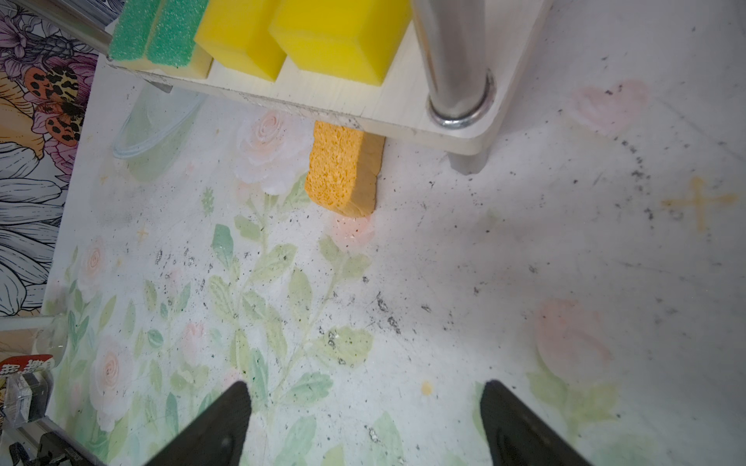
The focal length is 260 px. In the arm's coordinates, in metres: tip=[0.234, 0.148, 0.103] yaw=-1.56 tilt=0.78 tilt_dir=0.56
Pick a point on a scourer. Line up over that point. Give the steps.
Scourer: pixel (348, 151)
Going straight down, the gripper lands at: (426, 348)
Offset right in the picture ≈ -0.046 m
Offset up in the picture ≈ 0.131 m
Picture right, in the arm's axes = (cos(yaw), sin(yaw)) = (cos(-1.56), sin(-1.56)) = (0.011, -1.000)
Picture up, in the arm's axes = (-sin(yaw), cos(yaw)) = (1.000, 0.011)
Move = offset right × picture right + offset up × picture up = -0.046 × (0.011, -1.000) + 0.131 × (1.000, 0.011) = (0.130, 0.047) m
New position = tip + move = (0.234, 0.148) + (0.130, 0.047) = (0.364, 0.195) m
Length of the move = √(0.130² + 0.047²) = 0.138 m
Lined up already (within 0.02 m)? 0.138 ≥ 0.02, so no
